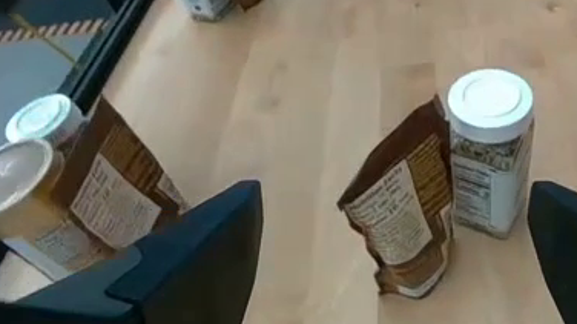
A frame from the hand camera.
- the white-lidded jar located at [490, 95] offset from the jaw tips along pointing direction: 6.2 in
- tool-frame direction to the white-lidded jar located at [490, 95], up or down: down
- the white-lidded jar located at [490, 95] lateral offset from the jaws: 2.4 in to the right
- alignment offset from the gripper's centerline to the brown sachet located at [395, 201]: 0.4 in to the right, 2.7 in down
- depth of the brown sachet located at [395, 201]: 9.9 in
